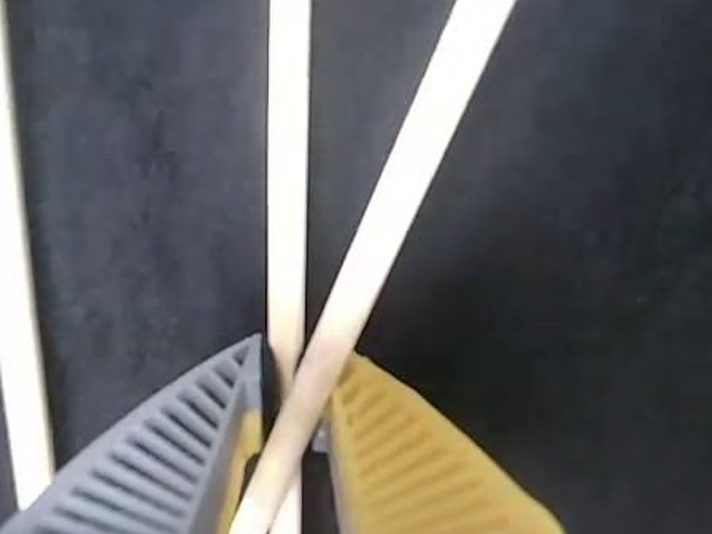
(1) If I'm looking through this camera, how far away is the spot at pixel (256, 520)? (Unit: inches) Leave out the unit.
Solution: 4.8
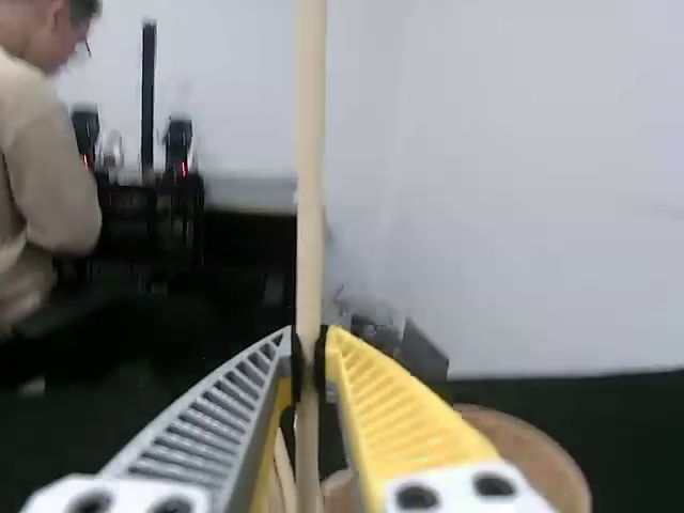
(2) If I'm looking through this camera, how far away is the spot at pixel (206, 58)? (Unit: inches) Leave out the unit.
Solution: 85.0
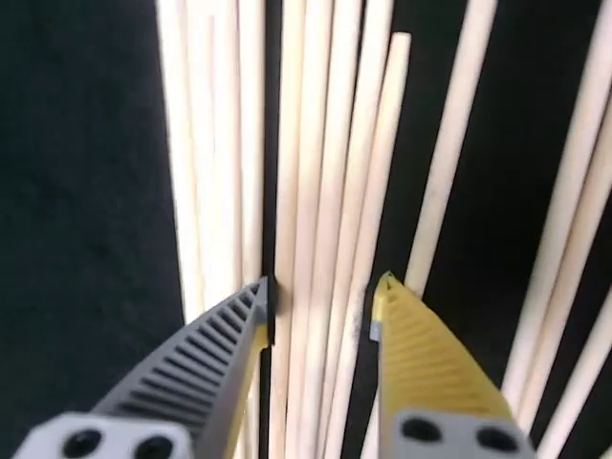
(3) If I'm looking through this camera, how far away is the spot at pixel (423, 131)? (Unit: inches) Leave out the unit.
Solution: 4.1
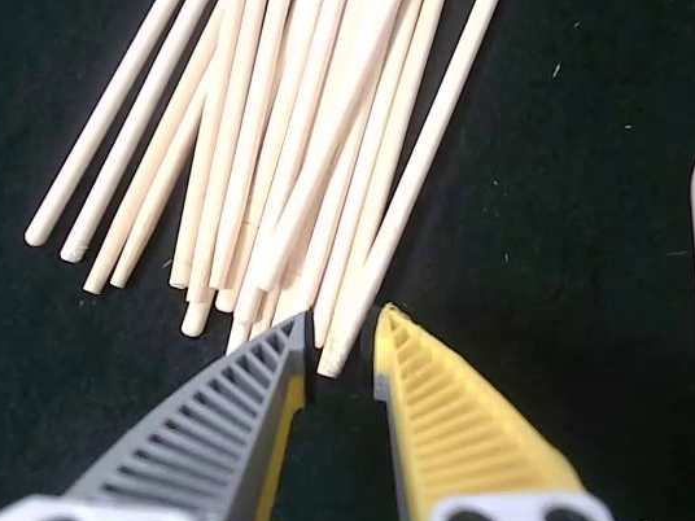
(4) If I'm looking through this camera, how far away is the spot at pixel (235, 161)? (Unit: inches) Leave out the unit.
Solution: 6.1
